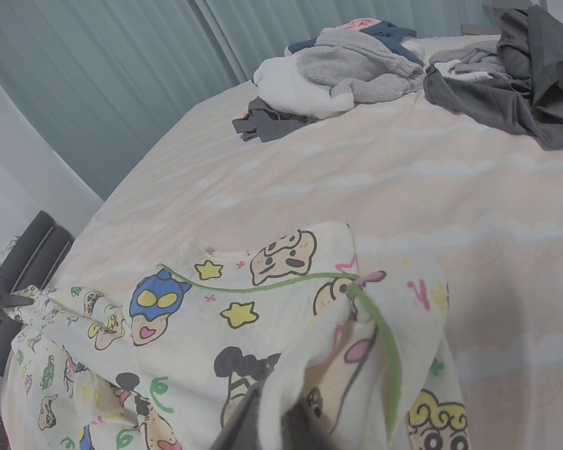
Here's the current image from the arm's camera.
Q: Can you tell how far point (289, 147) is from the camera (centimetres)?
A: 28.3 cm.
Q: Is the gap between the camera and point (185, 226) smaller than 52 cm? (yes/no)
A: Yes.
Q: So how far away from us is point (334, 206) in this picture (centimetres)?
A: 18.2 cm.
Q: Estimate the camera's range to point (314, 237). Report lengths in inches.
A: 5.8 in.
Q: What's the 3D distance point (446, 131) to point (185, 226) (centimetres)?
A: 30.4 cm.
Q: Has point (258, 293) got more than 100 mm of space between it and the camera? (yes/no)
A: Yes.
